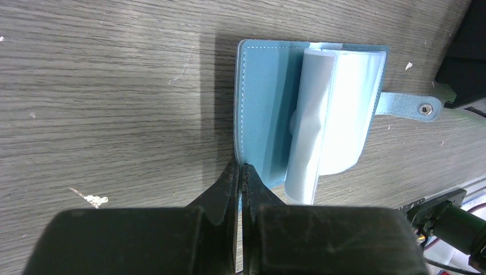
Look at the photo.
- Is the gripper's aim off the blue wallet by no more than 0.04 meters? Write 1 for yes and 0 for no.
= 0
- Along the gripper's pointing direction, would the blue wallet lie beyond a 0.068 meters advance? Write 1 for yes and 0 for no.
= 0
